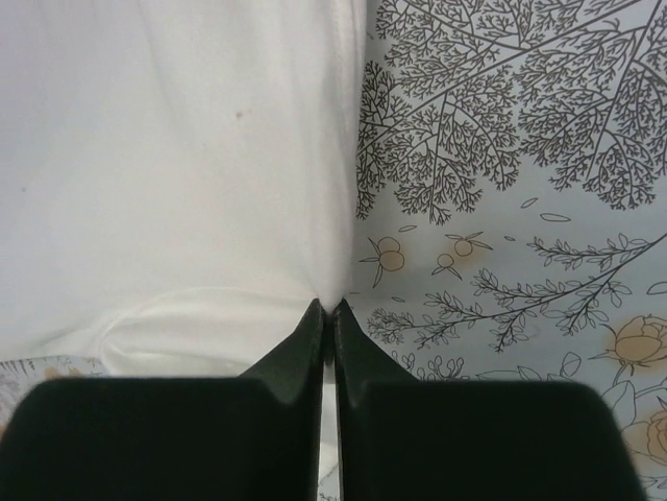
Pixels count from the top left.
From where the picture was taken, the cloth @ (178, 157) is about 20.4 centimetres away.
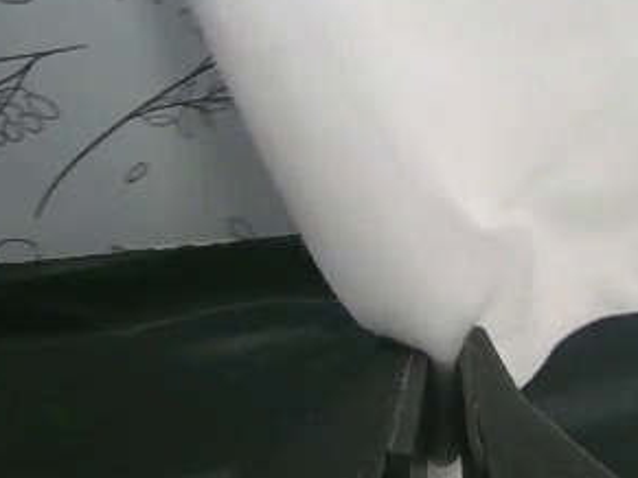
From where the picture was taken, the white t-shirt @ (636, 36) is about 15.0 centimetres away.
